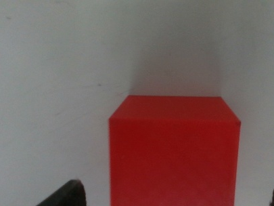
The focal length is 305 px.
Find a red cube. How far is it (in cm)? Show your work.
Pixel: (174, 166)
Endpoints: (110, 165), (236, 168)
Size in the image = √((236 − 110)² + (168 − 165)²) = 126 px
Real size ≈ 4.5 cm
Depth = focal length × real size ÷ size in the image = 305 × 4.5 ÷ 126 = 10.9 cm
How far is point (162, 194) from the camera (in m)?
0.11
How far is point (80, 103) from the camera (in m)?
0.16
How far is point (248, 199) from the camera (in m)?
0.17
